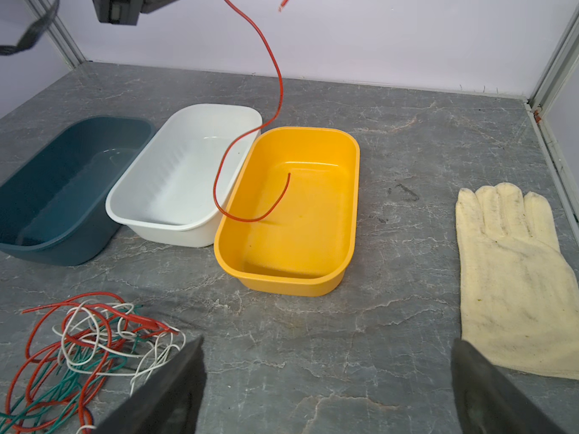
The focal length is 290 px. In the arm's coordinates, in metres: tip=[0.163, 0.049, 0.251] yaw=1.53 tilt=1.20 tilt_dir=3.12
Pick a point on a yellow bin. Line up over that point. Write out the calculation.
Yellow bin: at (286, 254)
Where the gripper would land: (336, 430)
Offset right in the picture ≈ -0.061 m
Offset up in the picture ≈ 0.177 m
Picture right, in the arm's axes = (cos(yaw), sin(yaw)) = (cos(1.53), sin(1.53)) = (0.041, 0.999)
Picture up, in the arm's axes = (-sin(yaw), cos(yaw)) = (-0.999, 0.041)
Move = offset right · picture right + offset up · picture up = -0.061 · (0.041, 0.999) + 0.177 · (-0.999, 0.041) = (-0.179, -0.054) m
New position = tip + move = (0.163, 0.049) + (-0.179, -0.054) = (-0.016, -0.005) m
Distance to move = √((-0.179)² + (-0.054)²) = 0.187 m
Lined up before moving (within 0.02 m)? 0.187 ≥ 0.02, so no
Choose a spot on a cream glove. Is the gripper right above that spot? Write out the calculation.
Cream glove: at (524, 316)
Where the gripper would land: (336, 430)
Offset right in the picture ≈ 0.215 m
Offset up in the picture ≈ 0.093 m
Picture right, in the arm's axes = (cos(yaw), sin(yaw)) = (cos(1.53), sin(1.53)) = (0.041, 0.999)
Picture up, in the arm's axes = (-sin(yaw), cos(yaw)) = (-0.999, 0.041)
Move = offset right · picture right + offset up · picture up = 0.215 · (0.041, 0.999) + 0.093 · (-0.999, 0.041) = (-0.084, 0.219) m
New position = tip + move = (0.163, 0.049) + (-0.084, 0.219) = (0.079, 0.268) m
Distance to move = √((-0.084)² + 0.219²) = 0.235 m
Lined up (within 0.02 m)? 0.235 ≥ 0.02, so no
